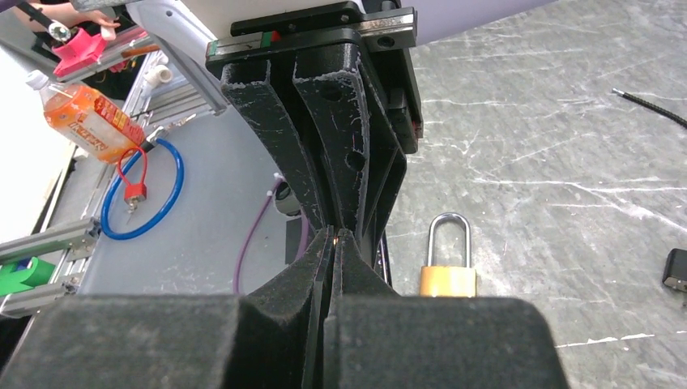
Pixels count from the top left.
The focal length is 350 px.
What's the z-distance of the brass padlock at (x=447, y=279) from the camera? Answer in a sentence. I'd estimate 0.359 meters.
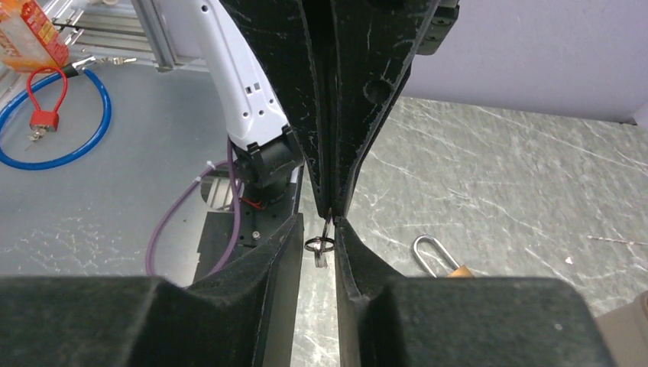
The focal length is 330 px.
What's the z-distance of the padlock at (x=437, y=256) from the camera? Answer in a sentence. I'd estimate 0.503 meters.
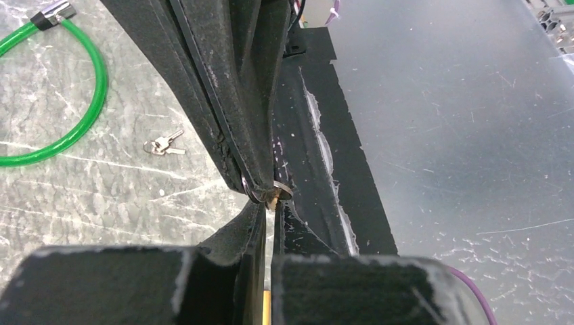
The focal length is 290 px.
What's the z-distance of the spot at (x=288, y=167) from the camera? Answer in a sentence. I'd estimate 0.374 meters.
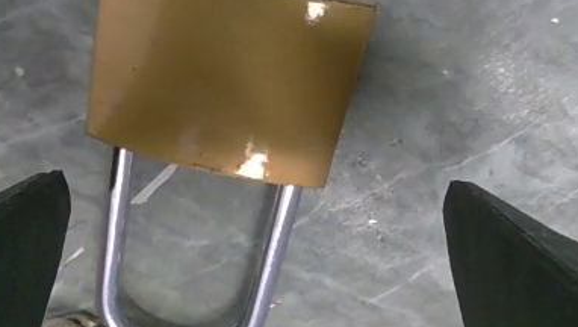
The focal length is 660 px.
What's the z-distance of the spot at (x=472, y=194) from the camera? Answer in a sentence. I'd estimate 0.132 meters.
